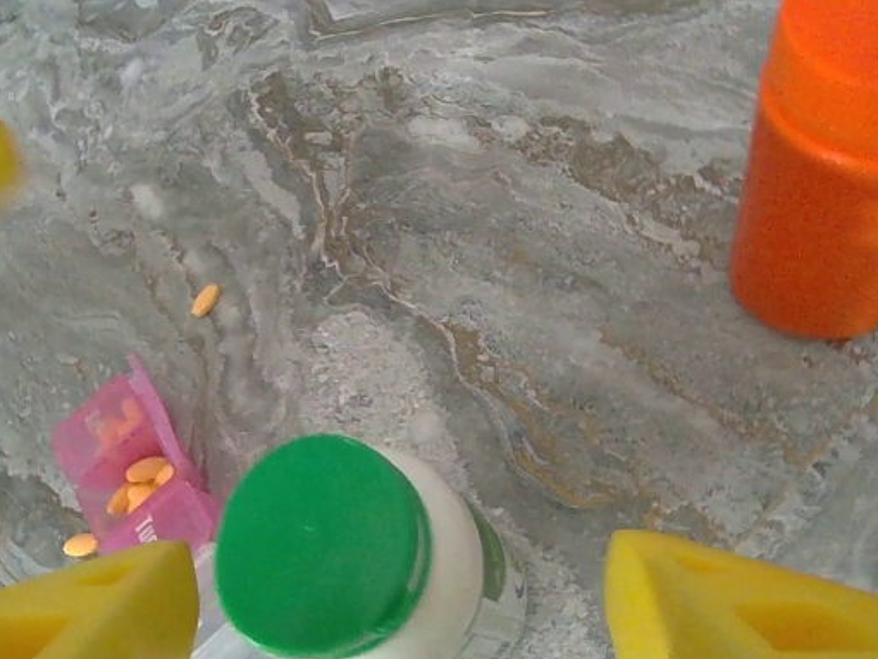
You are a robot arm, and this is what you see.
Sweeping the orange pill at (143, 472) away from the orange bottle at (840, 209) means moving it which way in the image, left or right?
Left.
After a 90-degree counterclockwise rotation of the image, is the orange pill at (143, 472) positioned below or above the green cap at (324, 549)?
Below.
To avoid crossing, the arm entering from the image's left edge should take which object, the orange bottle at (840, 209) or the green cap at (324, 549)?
The green cap.
